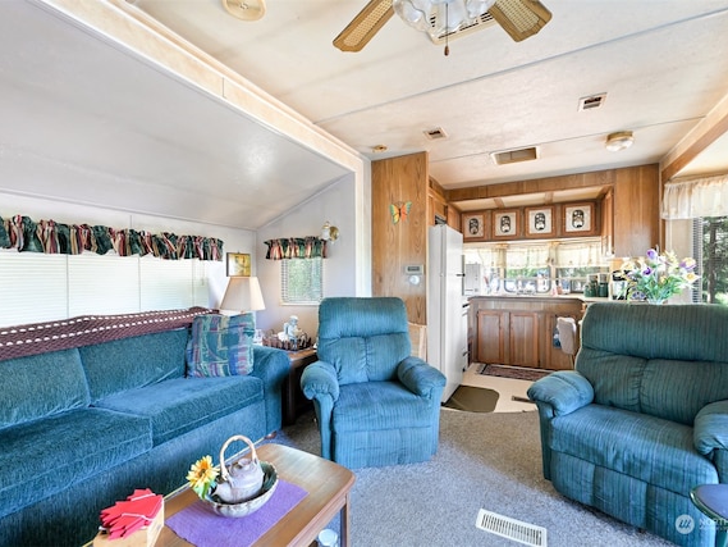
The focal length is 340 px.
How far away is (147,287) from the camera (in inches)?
123

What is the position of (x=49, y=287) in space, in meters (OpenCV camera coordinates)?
(-2.31, 0.10, 2.46)

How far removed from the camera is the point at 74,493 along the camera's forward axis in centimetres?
147

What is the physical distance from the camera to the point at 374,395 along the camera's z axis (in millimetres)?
2233

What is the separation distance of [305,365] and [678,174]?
13.6ft

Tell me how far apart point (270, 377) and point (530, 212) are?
14.4 feet

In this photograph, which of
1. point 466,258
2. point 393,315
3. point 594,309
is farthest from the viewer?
point 466,258

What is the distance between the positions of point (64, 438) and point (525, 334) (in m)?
4.57

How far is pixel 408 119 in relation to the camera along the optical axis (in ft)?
9.19

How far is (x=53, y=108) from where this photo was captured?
183 centimetres

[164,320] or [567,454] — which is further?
[164,320]

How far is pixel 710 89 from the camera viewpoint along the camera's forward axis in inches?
92.9

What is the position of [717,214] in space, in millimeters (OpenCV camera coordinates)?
(3360, -561, 3253)

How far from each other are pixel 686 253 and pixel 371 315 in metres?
3.51

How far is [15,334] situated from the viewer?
5.81 feet

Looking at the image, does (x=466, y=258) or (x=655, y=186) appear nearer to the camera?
(x=655, y=186)

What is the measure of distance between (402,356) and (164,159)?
91.9 inches

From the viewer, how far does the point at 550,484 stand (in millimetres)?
1977

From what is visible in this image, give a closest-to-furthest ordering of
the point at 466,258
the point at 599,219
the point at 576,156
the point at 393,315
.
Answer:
the point at 393,315 → the point at 576,156 → the point at 599,219 → the point at 466,258

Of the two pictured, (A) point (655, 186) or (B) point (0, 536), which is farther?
(A) point (655, 186)

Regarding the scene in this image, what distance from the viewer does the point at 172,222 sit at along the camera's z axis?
3309mm

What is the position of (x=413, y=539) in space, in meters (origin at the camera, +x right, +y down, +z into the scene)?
(0.23, 1.22, 1.55)

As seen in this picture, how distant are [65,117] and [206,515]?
7.26 ft
